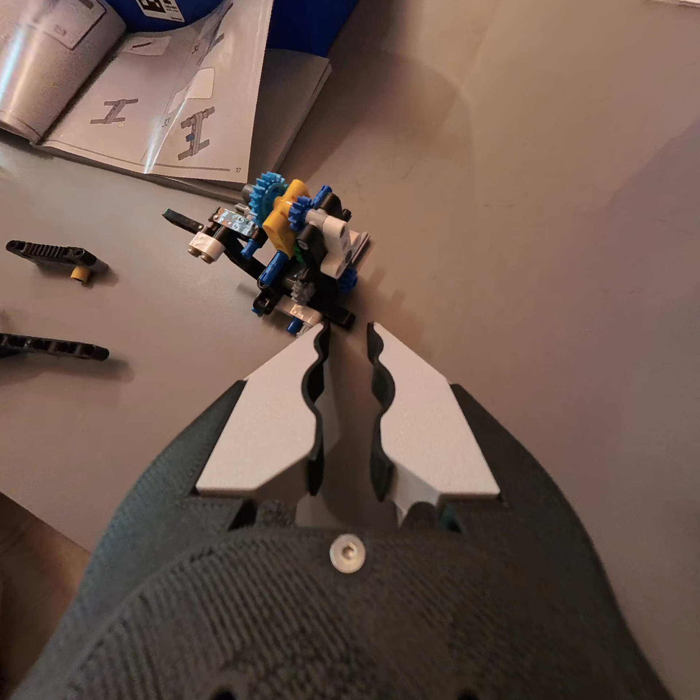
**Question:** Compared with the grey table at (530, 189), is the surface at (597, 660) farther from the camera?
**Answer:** No

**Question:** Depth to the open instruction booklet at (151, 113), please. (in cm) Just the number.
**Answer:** 21.5

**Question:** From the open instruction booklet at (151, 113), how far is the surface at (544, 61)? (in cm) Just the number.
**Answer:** 27.6

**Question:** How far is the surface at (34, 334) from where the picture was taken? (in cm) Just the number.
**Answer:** 17.9

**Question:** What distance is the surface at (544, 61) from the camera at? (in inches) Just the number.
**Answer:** 7.7

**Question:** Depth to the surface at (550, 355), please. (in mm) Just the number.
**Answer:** 144

